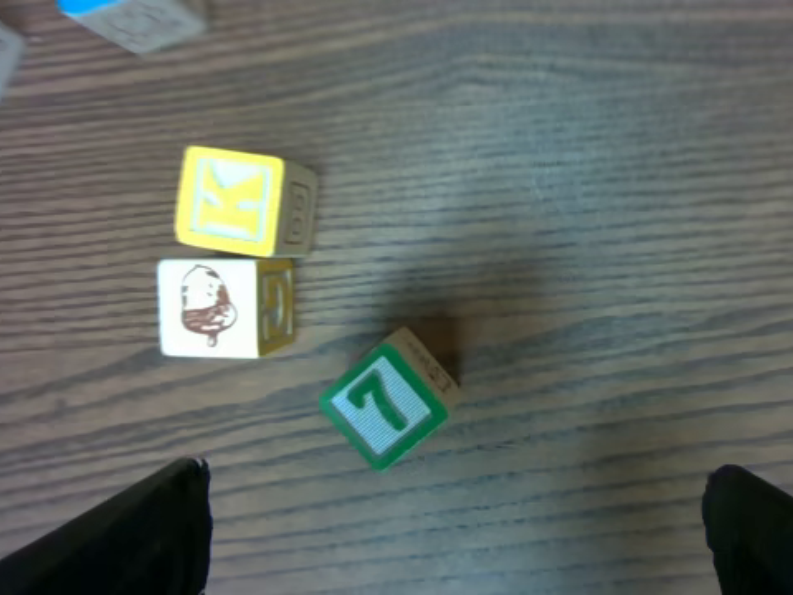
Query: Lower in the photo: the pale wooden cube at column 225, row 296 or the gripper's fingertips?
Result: the gripper's fingertips
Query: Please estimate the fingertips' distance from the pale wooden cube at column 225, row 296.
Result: about 10.2 centimetres
